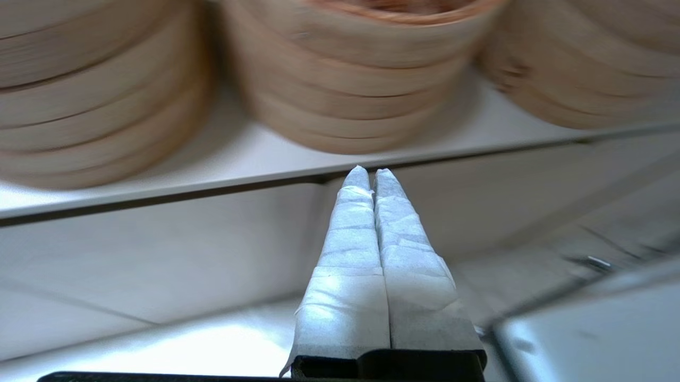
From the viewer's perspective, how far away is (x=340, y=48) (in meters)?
0.260

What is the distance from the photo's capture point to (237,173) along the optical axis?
1.203 feet

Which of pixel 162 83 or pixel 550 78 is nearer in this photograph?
pixel 162 83

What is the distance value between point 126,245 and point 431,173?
41.1 centimetres

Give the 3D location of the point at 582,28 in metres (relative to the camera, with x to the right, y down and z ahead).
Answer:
(0.252, -0.176, 0.358)

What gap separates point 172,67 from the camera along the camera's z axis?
29.2 centimetres

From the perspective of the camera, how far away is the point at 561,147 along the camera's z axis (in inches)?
18.59

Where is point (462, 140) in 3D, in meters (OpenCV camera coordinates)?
(0.151, -0.071, 0.432)

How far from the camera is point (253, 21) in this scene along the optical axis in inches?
10.64

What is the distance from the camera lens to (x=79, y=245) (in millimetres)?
418

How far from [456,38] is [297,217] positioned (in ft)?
1.008

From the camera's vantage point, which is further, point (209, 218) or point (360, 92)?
point (209, 218)

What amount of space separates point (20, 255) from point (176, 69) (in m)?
0.314

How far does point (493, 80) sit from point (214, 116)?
0.363 metres

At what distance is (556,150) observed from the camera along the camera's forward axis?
1.560 feet

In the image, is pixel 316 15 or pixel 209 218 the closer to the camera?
pixel 316 15

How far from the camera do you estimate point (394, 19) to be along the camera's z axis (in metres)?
0.240

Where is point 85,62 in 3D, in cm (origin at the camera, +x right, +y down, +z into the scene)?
(-17.0, -9.0, 22.9)

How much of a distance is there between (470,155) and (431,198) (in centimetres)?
11.3

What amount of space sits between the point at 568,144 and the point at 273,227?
424 millimetres

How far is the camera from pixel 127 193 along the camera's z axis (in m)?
0.338
